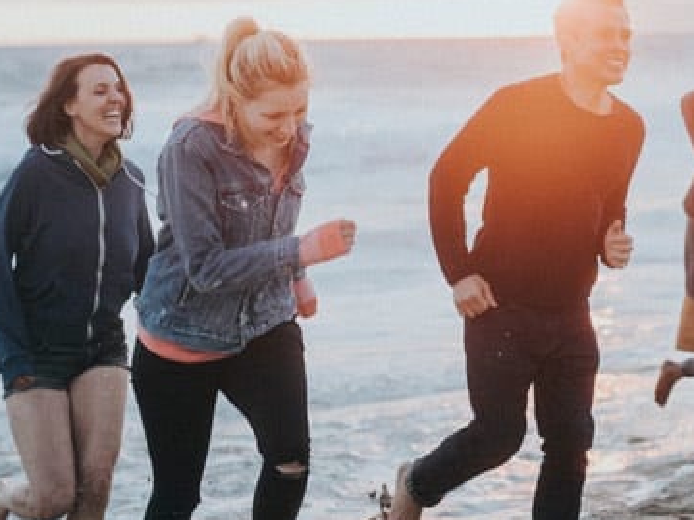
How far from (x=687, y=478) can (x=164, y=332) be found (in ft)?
11.2

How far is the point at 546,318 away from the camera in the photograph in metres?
5.23

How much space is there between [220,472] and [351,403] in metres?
1.73

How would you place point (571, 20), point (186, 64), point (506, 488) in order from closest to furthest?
point (571, 20), point (506, 488), point (186, 64)

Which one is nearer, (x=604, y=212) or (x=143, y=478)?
(x=604, y=212)

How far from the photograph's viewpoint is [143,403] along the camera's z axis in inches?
188

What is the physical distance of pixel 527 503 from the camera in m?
7.14

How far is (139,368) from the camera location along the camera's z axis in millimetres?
4772

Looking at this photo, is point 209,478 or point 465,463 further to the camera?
point 209,478

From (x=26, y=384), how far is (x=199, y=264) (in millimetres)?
945

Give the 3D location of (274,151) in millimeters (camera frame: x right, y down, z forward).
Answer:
(-208, -315, 4694)

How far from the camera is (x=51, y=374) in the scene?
518 cm

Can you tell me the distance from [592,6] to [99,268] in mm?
1774

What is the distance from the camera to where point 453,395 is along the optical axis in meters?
9.55

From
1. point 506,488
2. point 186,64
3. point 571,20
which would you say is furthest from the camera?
point 186,64

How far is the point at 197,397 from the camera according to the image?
477cm

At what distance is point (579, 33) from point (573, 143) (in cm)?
35

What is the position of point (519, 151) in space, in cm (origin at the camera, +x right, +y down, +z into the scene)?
(55, -35, 512)

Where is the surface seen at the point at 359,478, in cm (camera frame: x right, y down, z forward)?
(6, 103, 776)

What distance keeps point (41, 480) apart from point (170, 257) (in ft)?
3.16

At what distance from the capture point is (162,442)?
15.7 feet

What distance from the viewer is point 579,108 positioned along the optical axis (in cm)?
516
